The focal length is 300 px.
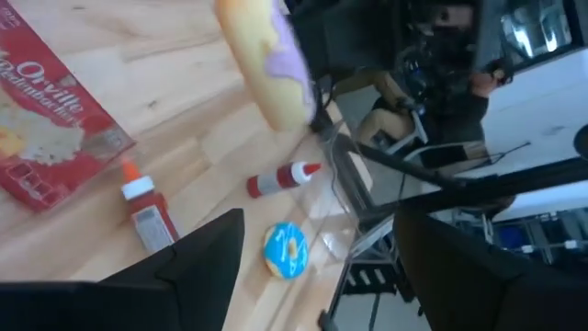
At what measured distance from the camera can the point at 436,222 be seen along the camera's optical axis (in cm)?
9.0

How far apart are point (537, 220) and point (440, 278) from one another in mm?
5363

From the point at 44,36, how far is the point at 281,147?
351 mm

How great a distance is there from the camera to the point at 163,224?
0.29m

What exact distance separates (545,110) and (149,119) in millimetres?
4864

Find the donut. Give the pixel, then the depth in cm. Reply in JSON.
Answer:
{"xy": [266, 56], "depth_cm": 12.9}

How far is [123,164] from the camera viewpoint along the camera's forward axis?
28.9 centimetres

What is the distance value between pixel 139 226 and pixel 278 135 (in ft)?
1.03

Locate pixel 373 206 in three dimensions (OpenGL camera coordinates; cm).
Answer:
(18.6, -9.0, -71.5)

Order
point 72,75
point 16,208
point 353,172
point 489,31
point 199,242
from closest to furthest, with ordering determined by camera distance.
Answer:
point 199,242
point 489,31
point 16,208
point 72,75
point 353,172

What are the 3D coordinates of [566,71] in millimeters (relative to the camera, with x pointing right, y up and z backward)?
(3134, 1128, -3412)

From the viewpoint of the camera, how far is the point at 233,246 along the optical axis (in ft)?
0.30

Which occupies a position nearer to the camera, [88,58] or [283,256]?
[88,58]

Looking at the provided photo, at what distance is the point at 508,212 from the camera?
4.34 meters

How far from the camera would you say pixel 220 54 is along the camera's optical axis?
48.3 centimetres

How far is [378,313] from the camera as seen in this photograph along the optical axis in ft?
8.36

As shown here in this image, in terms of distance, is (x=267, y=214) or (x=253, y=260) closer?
(x=253, y=260)

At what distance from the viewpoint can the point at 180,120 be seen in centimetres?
38.0
